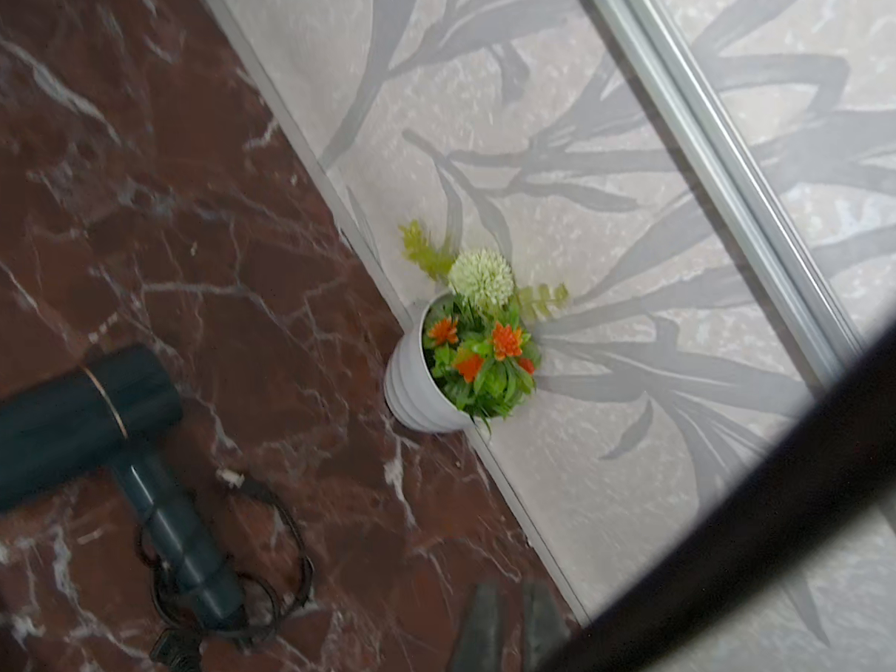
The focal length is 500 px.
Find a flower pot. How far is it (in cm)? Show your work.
Location: (421, 407)
Edge pixels: (406, 330), (434, 432)
Size in pixels = sqrt((434 - 406)^2 + (432 - 330)^2) = 106 px
Real size: about 10.0 cm
Depth = focal length * real size / size in pixels = 500 * 10.0 / 106 = 47.2 cm
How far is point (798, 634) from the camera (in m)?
0.466
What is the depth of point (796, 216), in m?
0.352
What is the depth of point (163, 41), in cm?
53.6
